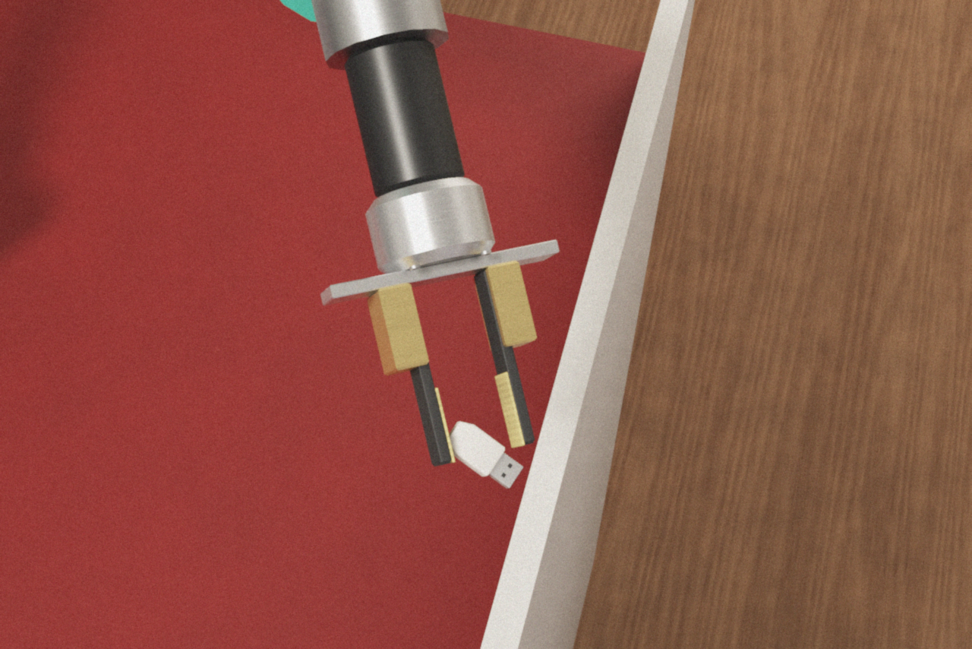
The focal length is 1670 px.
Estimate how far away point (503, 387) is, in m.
0.767
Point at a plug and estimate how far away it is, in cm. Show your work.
Location: (483, 454)
Edges: (451, 431), (515, 478)
Size in pixels = sqrt((515 - 451)^2 + (478 - 431)^2) = 79 px
Actual size: about 3.7 cm
Depth = focal length * actual size / size in pixels = 1670 * 3.7 / 79 = 78.2 cm
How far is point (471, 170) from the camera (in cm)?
134.1
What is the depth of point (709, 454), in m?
2.255
